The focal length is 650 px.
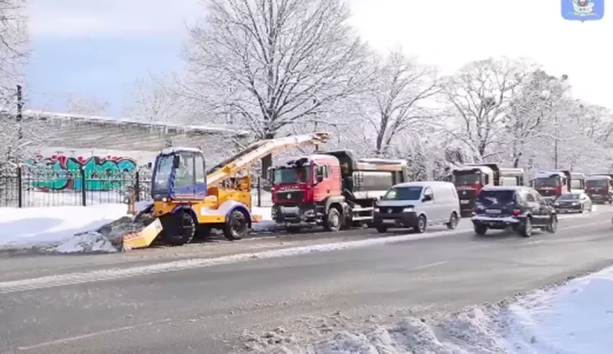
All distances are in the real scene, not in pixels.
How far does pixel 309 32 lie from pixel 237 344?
1156 inches

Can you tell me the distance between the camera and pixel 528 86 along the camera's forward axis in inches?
2499

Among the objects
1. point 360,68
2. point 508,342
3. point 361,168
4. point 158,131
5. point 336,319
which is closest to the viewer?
point 508,342

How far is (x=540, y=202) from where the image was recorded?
2422cm

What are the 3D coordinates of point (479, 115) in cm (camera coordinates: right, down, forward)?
(1666, -585, 6219)

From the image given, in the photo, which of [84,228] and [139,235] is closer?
[139,235]

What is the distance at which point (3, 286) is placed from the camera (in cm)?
1128

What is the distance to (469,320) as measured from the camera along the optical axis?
8.16 metres

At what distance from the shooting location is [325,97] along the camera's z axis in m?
34.5

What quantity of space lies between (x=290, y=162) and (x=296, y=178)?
29.0 inches

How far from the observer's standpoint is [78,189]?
2700cm

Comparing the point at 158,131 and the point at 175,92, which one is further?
the point at 158,131

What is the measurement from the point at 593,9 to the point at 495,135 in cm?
5299

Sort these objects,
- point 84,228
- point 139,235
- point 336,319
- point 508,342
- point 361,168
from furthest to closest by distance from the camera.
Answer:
point 361,168 > point 84,228 > point 139,235 > point 336,319 > point 508,342

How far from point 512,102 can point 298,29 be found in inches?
1337

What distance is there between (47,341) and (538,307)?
6527 millimetres

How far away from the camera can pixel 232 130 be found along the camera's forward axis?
36.1m

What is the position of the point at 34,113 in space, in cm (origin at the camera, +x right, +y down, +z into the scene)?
(-1397, -325, 3331)

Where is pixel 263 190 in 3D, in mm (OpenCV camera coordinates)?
(-2262, 703, 34125)

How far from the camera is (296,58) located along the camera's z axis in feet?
114

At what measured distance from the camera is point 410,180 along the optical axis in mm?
49094

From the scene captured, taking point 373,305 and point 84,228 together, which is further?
point 84,228

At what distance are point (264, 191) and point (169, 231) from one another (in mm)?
14463
